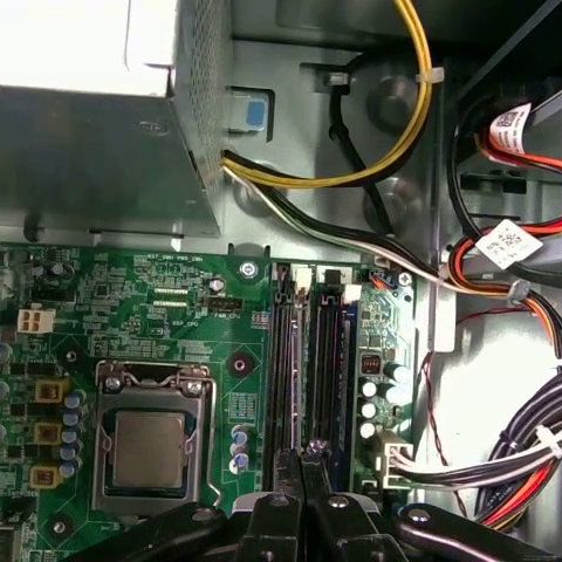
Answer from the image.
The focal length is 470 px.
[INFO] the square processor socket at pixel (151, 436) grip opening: 30 mm
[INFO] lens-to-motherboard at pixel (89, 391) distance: 206 mm
